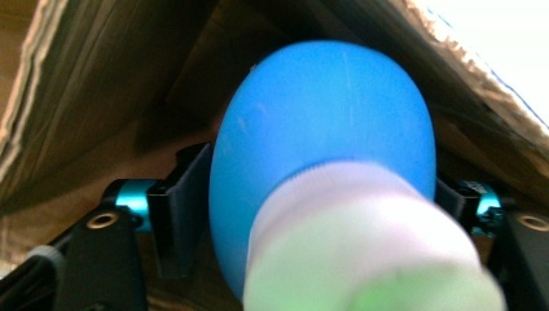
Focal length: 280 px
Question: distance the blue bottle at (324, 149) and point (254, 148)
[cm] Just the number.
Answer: 2.0

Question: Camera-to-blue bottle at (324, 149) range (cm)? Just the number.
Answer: 7.7

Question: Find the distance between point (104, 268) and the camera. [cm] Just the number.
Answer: 6.4

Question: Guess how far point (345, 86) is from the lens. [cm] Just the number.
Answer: 8.0

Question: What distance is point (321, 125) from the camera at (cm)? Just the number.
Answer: 7.8

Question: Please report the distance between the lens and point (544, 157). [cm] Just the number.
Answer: 6.9

